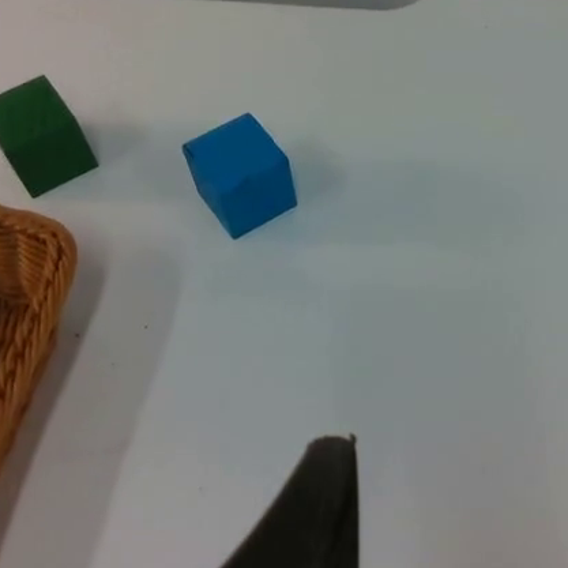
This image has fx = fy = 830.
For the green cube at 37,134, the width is 4.7 cm.
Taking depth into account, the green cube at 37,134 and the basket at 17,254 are 8.8 cm apart.
